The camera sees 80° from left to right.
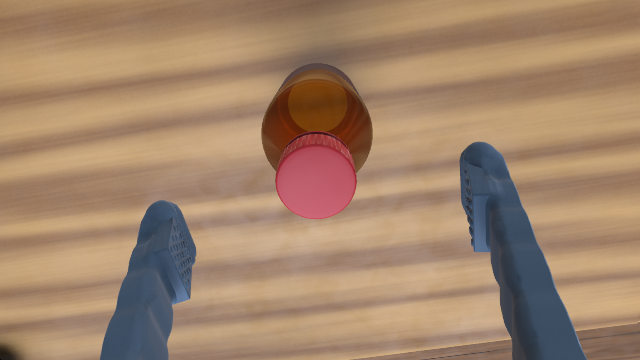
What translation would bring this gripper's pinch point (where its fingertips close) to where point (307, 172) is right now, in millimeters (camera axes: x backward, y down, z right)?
(21, -13, -6)

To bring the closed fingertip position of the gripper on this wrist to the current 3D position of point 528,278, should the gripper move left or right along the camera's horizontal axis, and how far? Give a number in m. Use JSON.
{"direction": "right", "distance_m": 0.052}

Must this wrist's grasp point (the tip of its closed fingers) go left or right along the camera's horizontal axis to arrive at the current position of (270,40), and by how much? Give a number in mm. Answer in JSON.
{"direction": "left", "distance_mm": 39}

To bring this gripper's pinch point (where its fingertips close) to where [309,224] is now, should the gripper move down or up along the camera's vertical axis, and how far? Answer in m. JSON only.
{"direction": "down", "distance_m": 0.032}

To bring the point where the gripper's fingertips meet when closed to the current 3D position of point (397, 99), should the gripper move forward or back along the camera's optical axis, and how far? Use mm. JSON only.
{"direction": "forward", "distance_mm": 138}

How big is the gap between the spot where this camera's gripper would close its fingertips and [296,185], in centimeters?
2.3

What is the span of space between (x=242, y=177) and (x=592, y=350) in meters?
1.695

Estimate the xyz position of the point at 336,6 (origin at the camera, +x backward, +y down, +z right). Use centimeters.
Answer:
(-28.8, -13.1, 1.2)

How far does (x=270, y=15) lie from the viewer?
0.953ft

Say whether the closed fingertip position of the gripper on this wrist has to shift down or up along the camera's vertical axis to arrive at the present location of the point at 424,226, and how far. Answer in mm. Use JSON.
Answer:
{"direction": "down", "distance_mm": 34}

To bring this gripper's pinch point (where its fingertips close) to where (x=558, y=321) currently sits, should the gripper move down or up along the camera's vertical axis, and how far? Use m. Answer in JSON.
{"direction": "down", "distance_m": 0.020}

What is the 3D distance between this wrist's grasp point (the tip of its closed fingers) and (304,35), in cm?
17.1

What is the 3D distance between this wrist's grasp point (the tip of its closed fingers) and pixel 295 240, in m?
0.196

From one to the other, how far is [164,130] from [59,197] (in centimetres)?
12.3

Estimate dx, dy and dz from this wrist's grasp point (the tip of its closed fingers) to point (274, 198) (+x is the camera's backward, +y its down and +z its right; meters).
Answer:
(-0.172, 0.007, -0.042)

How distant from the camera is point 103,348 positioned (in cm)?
10.2

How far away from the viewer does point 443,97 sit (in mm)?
314

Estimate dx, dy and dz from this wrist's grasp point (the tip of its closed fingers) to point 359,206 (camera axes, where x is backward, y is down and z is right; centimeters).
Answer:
(-17.5, 1.4, 3.6)

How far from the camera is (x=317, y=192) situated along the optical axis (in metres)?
0.159

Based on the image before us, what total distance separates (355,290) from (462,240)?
11.6cm
